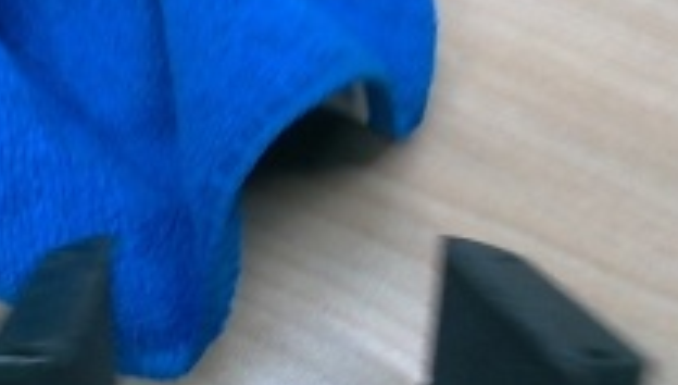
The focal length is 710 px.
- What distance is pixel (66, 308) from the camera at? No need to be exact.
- 7 centimeters
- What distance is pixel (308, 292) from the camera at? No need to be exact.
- 14 centimeters
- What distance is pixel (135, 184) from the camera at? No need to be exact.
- 12 centimeters
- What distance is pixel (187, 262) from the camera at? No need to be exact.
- 11 centimeters
